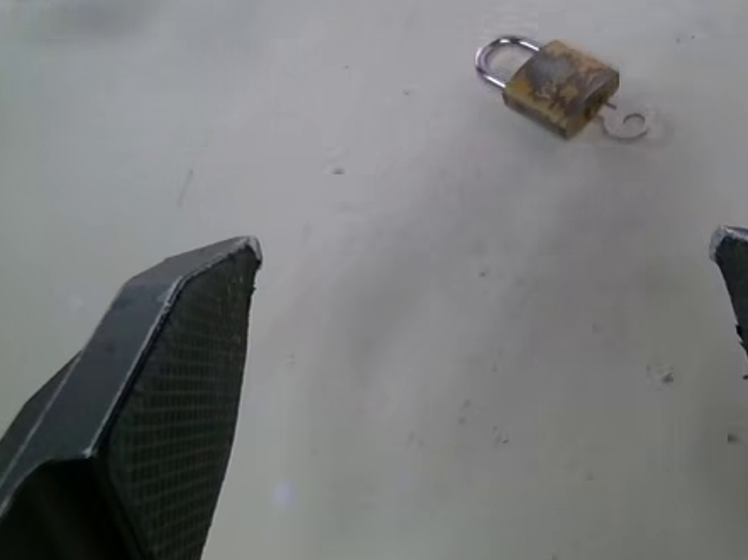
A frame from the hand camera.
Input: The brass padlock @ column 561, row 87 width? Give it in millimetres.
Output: ~21 mm
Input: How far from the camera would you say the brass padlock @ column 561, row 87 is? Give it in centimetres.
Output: ~15.6 cm
